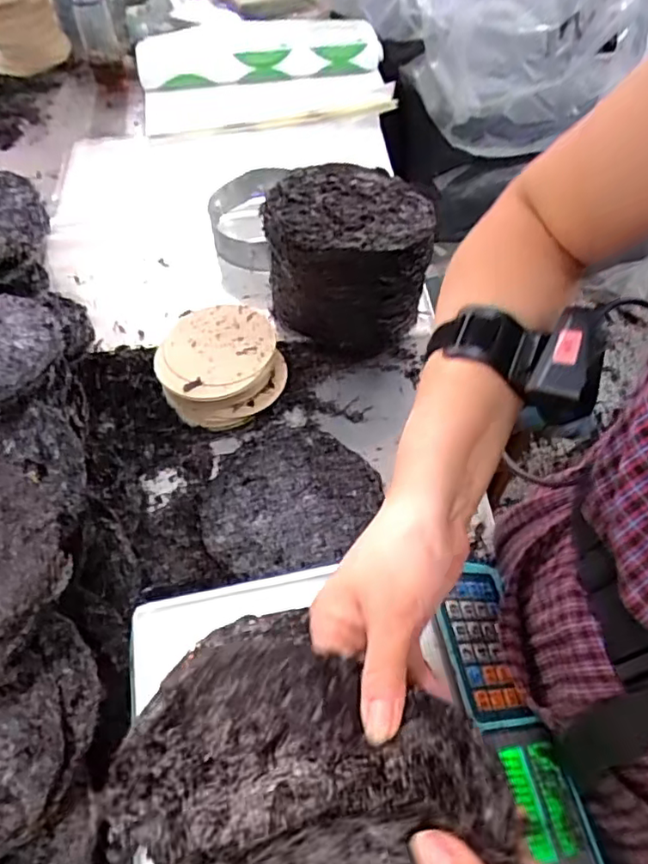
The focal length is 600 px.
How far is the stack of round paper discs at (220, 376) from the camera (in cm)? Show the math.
Endpoints: (154, 367), (287, 367)
Real size ≈ 17.4 cm
Apparent size = 287 - 154 = 133 px
Depth = focal length · real size / apparent size = 600 · 17.4 / 133 = 78.5 cm
